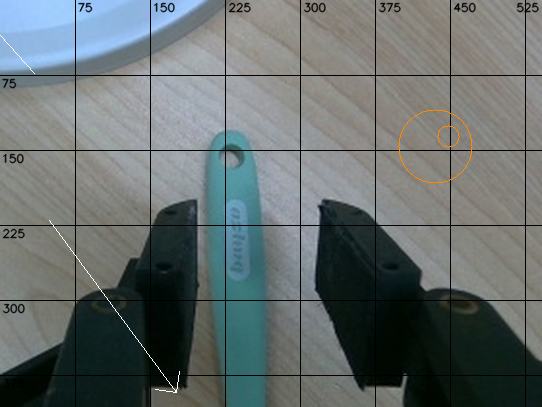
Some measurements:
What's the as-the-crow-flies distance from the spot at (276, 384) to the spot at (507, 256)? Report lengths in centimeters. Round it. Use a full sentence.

The direct distance between the spot at (276, 384) and the spot at (507, 256) works out to 9cm.

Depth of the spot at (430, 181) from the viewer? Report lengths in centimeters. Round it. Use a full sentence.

The range from the camera to the spot at (430, 181) is 15cm.

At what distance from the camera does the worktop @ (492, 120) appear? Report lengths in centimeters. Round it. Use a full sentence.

From the viewpoint of this photo, the worktop @ (492, 120) is 16cm away.

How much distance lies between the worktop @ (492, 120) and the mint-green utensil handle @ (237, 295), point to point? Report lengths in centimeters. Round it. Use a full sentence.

The mint-green utensil handle @ (237, 295) lies at a distance from the worktop @ (492, 120) of about 11cm.

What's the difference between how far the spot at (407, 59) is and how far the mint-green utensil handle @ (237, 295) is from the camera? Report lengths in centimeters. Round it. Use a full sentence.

The offset in depth of the spot at (407, 59) relative to the mint-green utensil handle @ (237, 295) is 2cm.

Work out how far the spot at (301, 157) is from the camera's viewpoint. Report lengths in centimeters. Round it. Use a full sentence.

The spot at (301, 157) lies at roughly 14cm from the camera.

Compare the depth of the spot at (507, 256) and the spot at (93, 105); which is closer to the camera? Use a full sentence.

In this photo, of the spot at (507, 256) and the spot at (93, 105), the one closer to the camera is the spot at (93, 105).

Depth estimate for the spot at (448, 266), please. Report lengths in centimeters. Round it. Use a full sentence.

The distance between the lens and the spot at (448, 266) is 15cm.

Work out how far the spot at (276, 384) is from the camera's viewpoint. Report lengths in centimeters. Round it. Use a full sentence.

The spot at (276, 384) sits 14cm from the camera.

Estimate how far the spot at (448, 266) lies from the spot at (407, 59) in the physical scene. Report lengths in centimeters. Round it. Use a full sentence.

From the spot at (407, 59) to the spot at (448, 266) it is 7cm.

